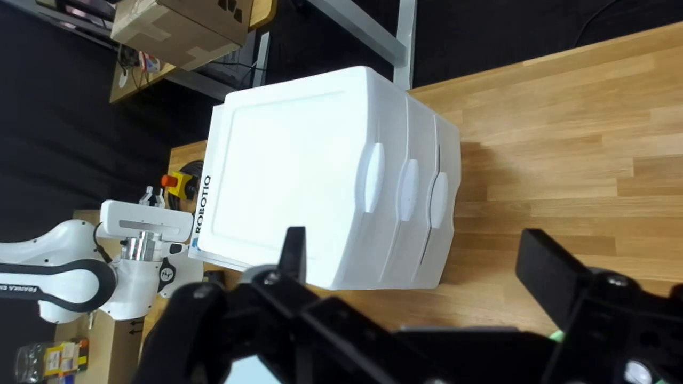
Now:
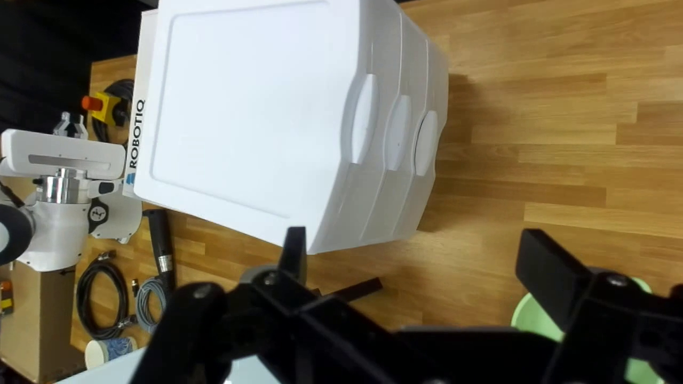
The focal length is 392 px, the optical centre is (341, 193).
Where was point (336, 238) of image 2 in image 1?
[356, 277]
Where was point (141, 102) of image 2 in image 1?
[208, 177]
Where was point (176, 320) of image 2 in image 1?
on the gripper
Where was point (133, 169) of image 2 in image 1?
[198, 234]
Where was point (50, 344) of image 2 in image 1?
out of view
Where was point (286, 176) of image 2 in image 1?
[315, 226]
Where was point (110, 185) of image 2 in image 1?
[178, 247]
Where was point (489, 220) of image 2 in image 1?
[508, 271]
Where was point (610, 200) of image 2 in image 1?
[620, 248]
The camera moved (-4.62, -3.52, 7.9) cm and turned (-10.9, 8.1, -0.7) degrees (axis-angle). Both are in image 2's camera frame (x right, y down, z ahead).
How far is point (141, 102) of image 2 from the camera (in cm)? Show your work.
Same point in image 1: (208, 177)
Lens distortion: small
With the camera's turn undone = (208, 177) rotated by (10.9, -8.1, 0.7) degrees = (138, 95)
Parallax in y = 95 - 102 = -7 px, too small to triangulate
Estimated depth ~ 89.9 cm
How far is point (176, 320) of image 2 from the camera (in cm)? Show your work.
Same point in image 1: it moves with the camera, so can't triangulate
Estimated depth ~ 9.6 cm
